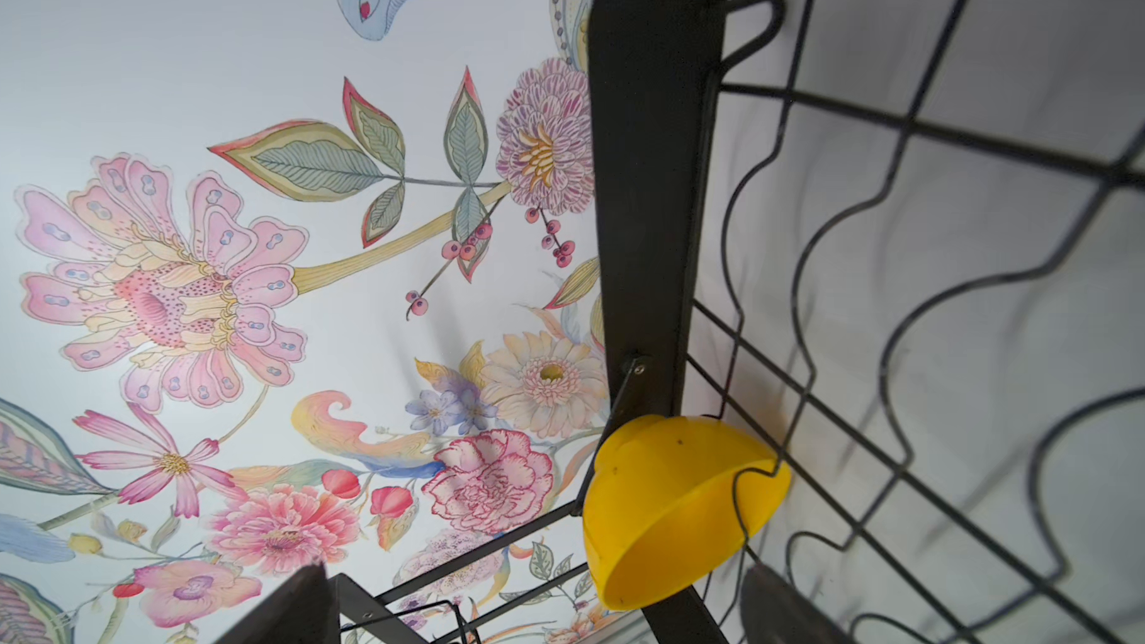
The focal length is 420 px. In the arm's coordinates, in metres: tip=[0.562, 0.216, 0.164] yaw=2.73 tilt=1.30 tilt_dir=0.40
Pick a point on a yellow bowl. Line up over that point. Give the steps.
Yellow bowl: pixel (630, 516)
Spot straight below the gripper: (959, 373)
Offset right in the picture ≈ 0.006 m (as if seen from straight overhead; perspective puts the point's pixel left of the landing spot)
Offset up in the picture ≈ -0.090 m
Picture right, in the arm's axes = (cos(yaw), sin(yaw)) = (cos(2.73), sin(2.73)) = (-0.916, 0.400)
Picture up, in the arm's axes = (-sin(yaw), cos(yaw)) = (-0.400, -0.916)
Move = offset right × picture right + offset up × picture up = 0.006 × (-0.916, 0.400) + (-0.090) × (-0.400, -0.916) = (0.031, 0.085) m
New position = tip + move = (0.562, 0.216) + (0.031, 0.085) = (0.593, 0.301) m
Distance to move = √(0.031² + 0.085²) = 0.090 m
Lined up before the move (within 0.02 m)? 0.090 ≥ 0.02, so no
